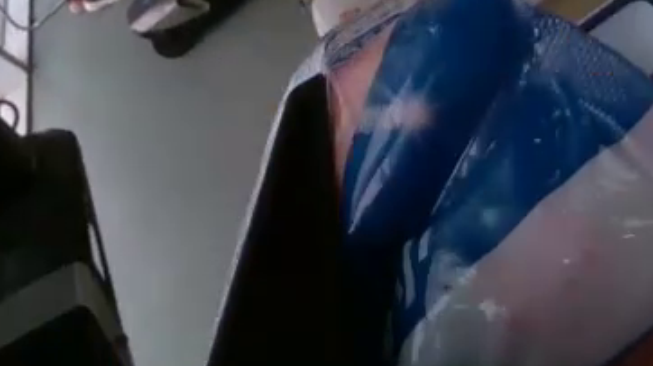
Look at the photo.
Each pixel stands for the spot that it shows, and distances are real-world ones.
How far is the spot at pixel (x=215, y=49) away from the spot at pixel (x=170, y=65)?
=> ~0.8 feet
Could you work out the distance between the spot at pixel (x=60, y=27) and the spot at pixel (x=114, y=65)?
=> ~2.4 feet
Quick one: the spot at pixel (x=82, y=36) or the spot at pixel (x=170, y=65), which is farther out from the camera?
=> The spot at pixel (x=82, y=36)
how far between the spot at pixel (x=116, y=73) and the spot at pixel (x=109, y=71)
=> ~0.2 feet
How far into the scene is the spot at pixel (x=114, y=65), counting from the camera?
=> ~8.1 feet
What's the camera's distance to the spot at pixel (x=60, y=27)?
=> ~9.7 feet
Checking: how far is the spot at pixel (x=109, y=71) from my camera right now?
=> ~8.1 feet
